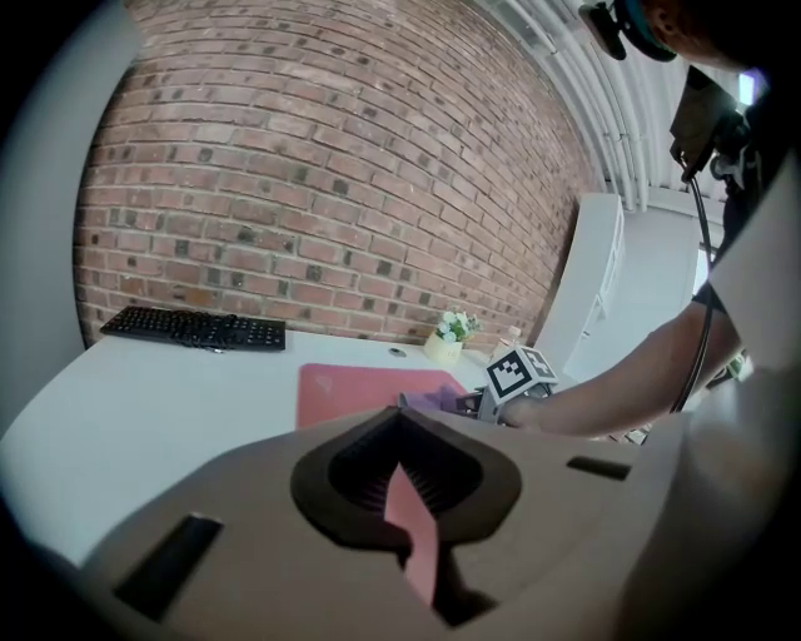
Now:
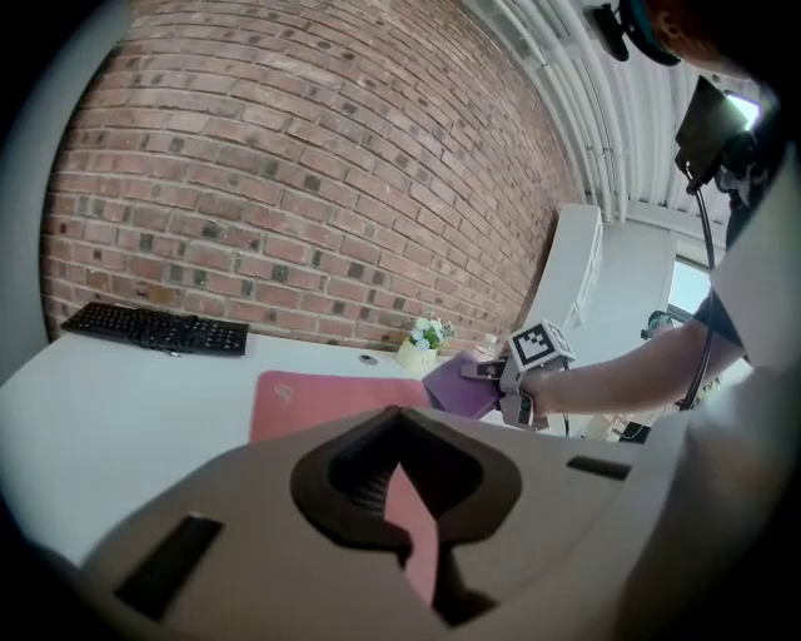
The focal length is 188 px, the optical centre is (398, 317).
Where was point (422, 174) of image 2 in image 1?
[443, 172]
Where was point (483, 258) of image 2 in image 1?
[506, 251]
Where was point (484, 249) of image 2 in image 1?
[507, 243]
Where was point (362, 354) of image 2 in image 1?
[391, 348]
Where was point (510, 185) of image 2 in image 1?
[529, 178]
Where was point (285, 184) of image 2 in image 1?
[315, 189]
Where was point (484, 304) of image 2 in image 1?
[508, 297]
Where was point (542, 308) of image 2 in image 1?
[564, 301]
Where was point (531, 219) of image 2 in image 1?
[551, 210]
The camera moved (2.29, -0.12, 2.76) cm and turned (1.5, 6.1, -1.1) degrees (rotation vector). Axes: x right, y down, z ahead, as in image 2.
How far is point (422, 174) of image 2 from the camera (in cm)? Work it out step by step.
Same point in image 1: (443, 172)
Lens distortion: too large to triangulate
Depth ≈ 50.6 cm
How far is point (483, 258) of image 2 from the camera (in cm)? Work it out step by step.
Same point in image 1: (506, 251)
Lens distortion: too large to triangulate
Depth ≈ 78.5 cm
